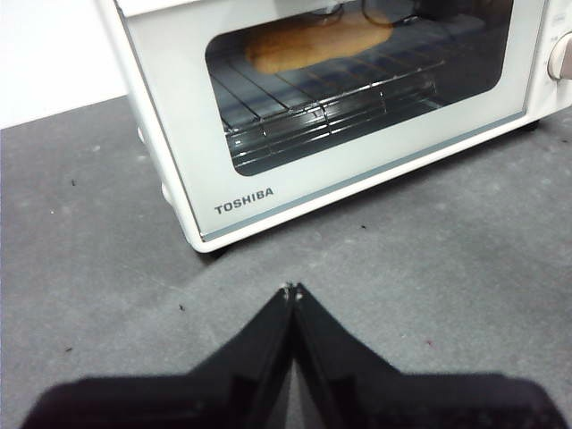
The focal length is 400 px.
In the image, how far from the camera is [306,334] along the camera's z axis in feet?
0.313

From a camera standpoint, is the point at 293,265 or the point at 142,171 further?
the point at 142,171

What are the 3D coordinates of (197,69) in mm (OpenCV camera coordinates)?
(-50, -76, 212)

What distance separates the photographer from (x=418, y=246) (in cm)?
28.4

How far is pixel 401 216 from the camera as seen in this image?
312 millimetres

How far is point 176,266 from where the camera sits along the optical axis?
30.2 cm

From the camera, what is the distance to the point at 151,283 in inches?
11.48

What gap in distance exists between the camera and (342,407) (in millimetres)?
62

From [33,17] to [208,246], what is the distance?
0.523 metres

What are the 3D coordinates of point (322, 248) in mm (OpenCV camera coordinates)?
(21, 24, 297)

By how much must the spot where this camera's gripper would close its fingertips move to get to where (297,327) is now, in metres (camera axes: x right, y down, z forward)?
(0.000, 0.000, -0.015)

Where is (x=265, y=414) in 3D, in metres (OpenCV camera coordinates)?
(-0.005, 0.040, 0.081)

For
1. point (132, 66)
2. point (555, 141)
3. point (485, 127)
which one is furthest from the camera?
point (555, 141)

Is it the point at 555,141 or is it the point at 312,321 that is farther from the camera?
the point at 555,141

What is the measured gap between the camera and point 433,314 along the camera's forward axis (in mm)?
237

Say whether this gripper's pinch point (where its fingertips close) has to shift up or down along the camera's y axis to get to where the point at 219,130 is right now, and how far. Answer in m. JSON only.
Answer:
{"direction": "up", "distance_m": 0.079}

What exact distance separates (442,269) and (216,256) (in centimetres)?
15.9

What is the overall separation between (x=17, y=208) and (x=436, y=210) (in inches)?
15.64

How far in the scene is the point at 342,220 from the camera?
32.0 cm

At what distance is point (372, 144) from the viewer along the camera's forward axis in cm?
28.9

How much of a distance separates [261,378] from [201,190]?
0.187 m

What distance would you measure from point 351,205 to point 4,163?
443mm

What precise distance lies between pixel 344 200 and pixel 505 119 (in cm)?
14.5

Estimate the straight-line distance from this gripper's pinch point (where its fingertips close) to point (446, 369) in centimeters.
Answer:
12.5

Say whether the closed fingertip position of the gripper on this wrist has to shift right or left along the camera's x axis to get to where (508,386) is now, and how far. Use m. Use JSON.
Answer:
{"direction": "right", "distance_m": 0.028}

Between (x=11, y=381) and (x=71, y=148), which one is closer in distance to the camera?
(x=11, y=381)

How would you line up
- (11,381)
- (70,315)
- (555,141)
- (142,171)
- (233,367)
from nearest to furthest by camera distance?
(233,367) → (11,381) → (70,315) → (555,141) → (142,171)
